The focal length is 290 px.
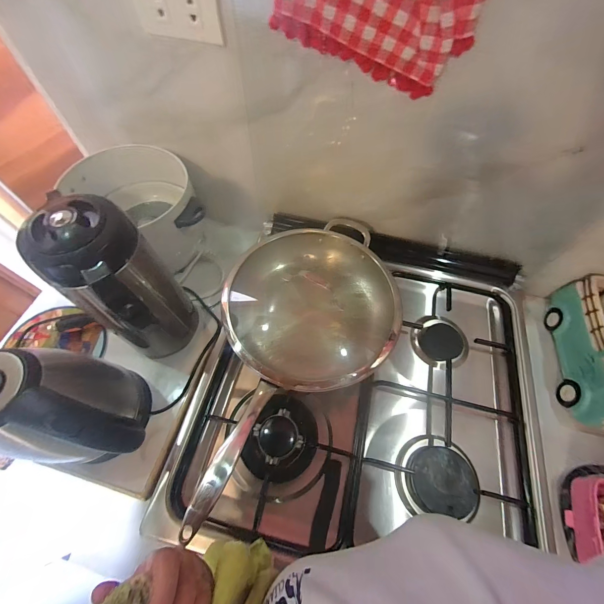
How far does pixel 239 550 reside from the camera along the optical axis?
10.60 inches

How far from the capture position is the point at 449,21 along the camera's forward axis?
0.312 m

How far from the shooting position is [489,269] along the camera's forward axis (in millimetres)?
630

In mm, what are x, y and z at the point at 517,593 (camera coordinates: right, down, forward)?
(118, 159, 157)

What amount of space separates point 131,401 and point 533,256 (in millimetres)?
893

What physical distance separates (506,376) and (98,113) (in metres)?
0.944

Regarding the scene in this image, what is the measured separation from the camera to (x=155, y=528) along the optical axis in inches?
16.68

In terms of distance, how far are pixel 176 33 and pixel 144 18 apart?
4.4 centimetres

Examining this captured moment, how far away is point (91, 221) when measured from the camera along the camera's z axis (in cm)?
33.7

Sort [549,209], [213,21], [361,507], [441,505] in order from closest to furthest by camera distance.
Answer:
[213,21], [441,505], [361,507], [549,209]

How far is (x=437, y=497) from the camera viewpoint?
43.5cm

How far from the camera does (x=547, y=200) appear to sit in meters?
0.637

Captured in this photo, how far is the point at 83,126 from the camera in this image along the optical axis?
59.5cm

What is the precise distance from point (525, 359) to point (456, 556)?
0.471 meters

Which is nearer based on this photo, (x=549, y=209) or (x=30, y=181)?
(x=549, y=209)

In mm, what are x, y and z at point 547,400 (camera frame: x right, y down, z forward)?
(475, 191, 556)

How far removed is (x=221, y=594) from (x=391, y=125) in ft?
2.464

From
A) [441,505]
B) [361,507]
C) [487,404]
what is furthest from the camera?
[487,404]

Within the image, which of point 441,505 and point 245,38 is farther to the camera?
point 441,505

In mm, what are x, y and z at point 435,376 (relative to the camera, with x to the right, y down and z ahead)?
(274, 152, 591)

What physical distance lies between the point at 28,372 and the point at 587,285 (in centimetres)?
90.1

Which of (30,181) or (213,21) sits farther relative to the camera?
(30,181)

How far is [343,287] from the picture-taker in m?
0.545
